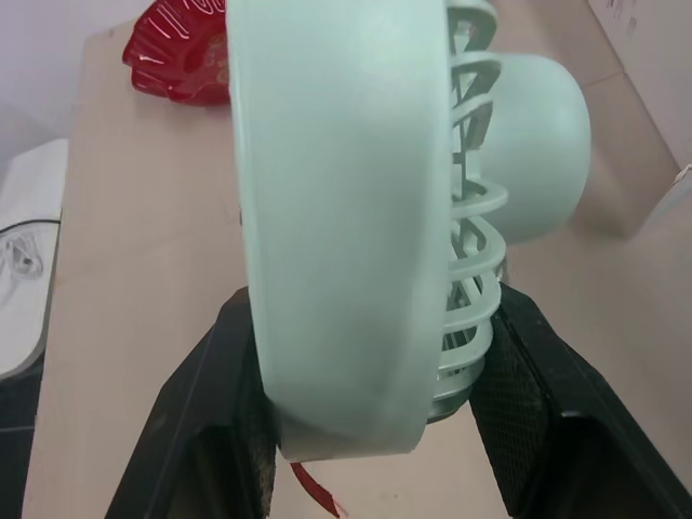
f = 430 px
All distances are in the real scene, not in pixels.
Operator: Estimate the distance that separates point <579, 162> and point <582, 178>.
Robot: About 0.4 cm
Operator: How far is point <78, 266> from where the picture was taken?
Robot: About 37.9 cm
Operator: Along the viewing direction, how far away is point <582, 178>?
Robot: About 9.7 cm
Operator: Which is nearer to the camera, would you say: point <579, 162> or point <76, 193>?
Robot: Point <579, 162>
Operator: Distance from point <291, 356> to point <76, 193>?
Robot: About 46.7 cm
Operator: Give me the direct distance from point <44, 414> to point <527, 311>.
Robot: About 36.3 cm
